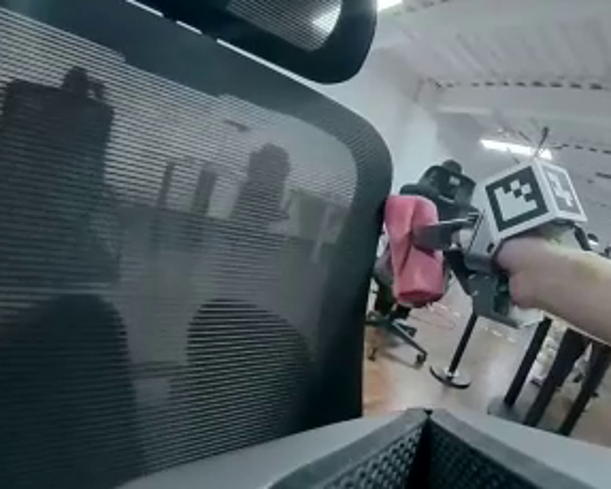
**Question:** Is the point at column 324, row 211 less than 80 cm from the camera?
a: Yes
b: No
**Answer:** a

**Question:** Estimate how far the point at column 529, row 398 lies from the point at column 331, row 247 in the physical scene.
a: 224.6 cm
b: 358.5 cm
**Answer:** a

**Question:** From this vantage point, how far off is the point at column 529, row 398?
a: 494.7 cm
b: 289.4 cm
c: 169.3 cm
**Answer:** c

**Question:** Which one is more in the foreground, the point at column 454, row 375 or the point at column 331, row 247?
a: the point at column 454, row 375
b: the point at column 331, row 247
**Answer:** b

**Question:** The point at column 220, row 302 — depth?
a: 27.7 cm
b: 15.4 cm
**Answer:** a

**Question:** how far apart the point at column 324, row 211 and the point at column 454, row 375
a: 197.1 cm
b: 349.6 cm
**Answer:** a

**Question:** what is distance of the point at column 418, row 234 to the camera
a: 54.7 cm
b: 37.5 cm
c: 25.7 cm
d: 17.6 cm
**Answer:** b

